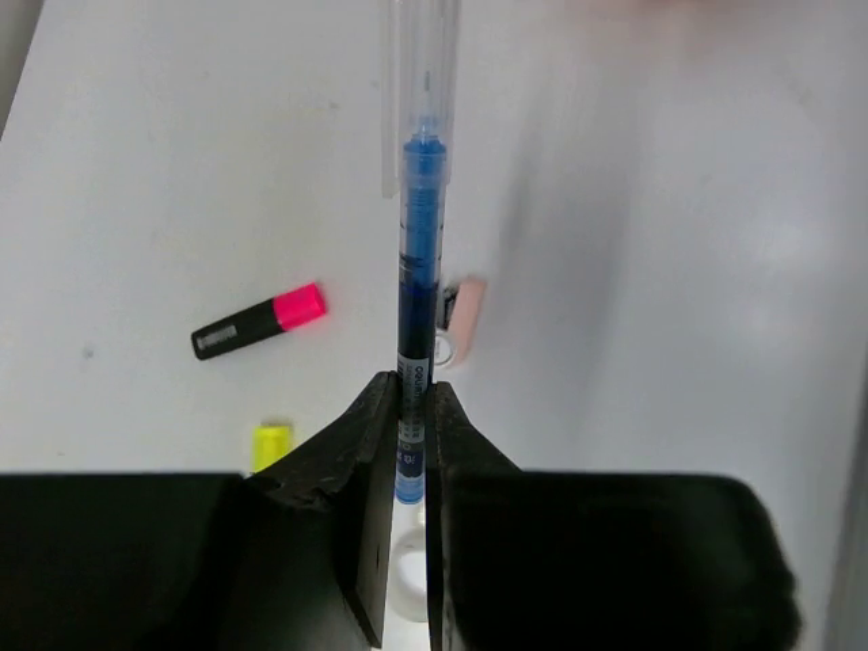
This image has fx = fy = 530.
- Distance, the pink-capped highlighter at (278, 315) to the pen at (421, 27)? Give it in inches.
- Looks like 9.7 inches.
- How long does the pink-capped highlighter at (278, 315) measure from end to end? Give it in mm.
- Maybe 105 millimeters.
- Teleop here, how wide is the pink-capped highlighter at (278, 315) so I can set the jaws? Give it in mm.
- It's about 25 millimeters across.
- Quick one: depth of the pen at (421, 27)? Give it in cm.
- That's 40.9 centimeters.
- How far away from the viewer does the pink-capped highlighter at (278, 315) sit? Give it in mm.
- Roughly 384 millimeters from the viewpoint.
